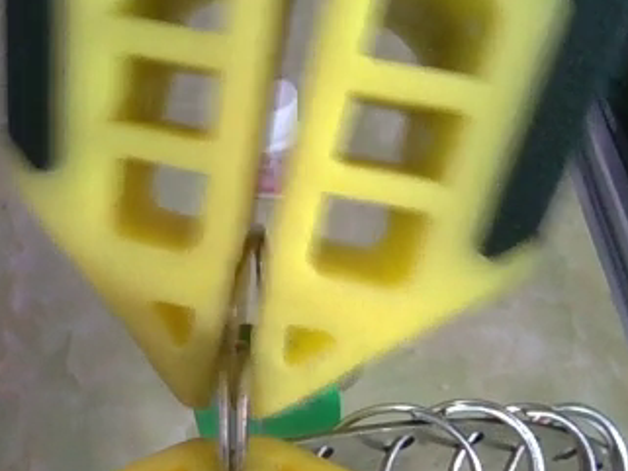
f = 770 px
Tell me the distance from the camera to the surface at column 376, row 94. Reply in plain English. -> 7.0 cm or so.
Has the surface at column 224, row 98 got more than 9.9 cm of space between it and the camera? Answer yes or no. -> no
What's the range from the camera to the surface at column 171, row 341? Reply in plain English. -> Close to 8.5 cm.
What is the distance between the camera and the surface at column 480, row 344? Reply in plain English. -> It's roughly 30.8 cm from the lens.
